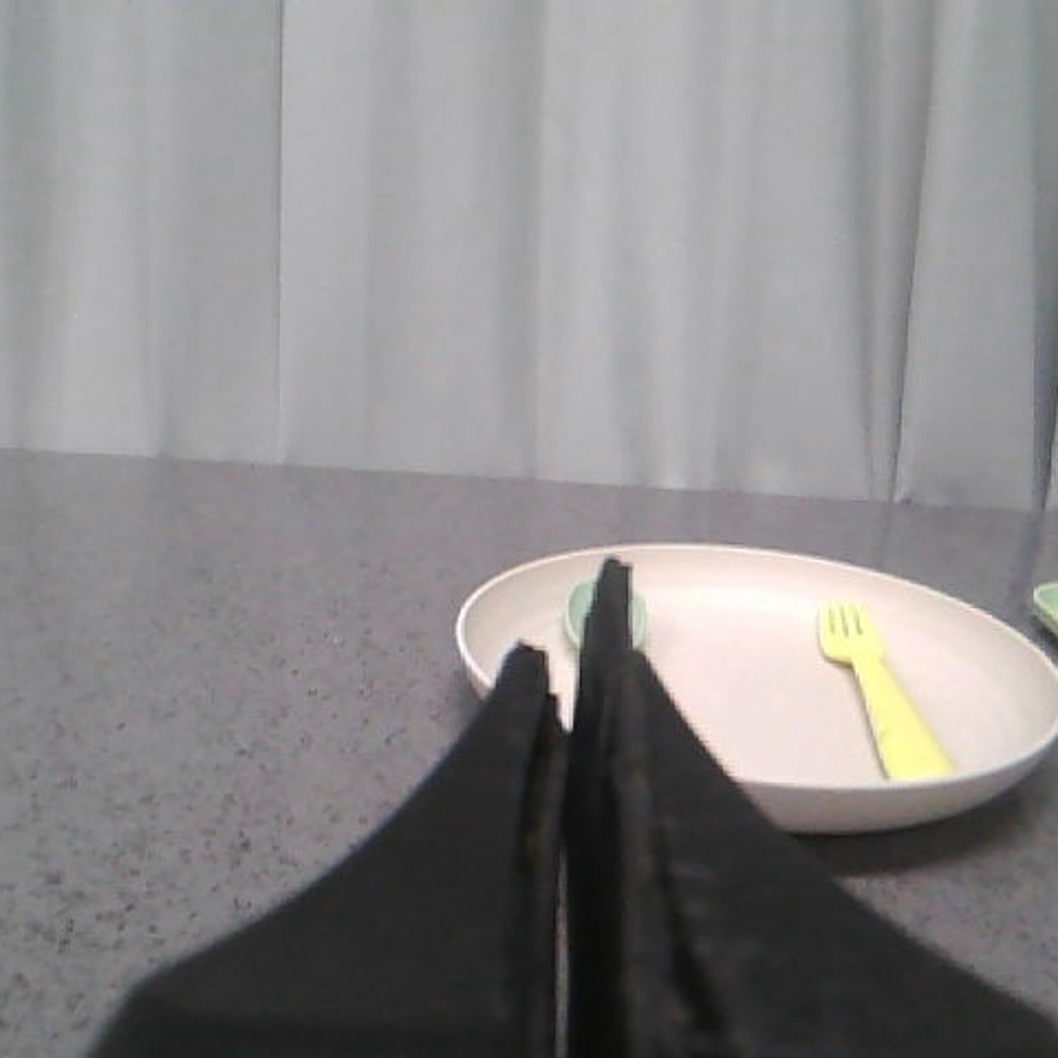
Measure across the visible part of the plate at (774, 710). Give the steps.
True size ≈ 21.7 cm
Edge pixels: (475, 590), (1036, 763)
Apparent size = √((1036 - 475)² + (763 - 590)²) = 587 px
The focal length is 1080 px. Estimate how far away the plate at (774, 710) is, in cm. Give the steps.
Depth = focal length × true size / apparent size = 1080 × 21.7 / 587 = 39.9 cm
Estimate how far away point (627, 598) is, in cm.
12.9
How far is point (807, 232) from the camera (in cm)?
74.7
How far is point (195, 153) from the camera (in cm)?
72.5
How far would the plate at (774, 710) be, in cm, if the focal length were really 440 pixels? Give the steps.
Depth = focal length × true size / apparent size = 440 × 21.7 / 587 = 16.3 cm
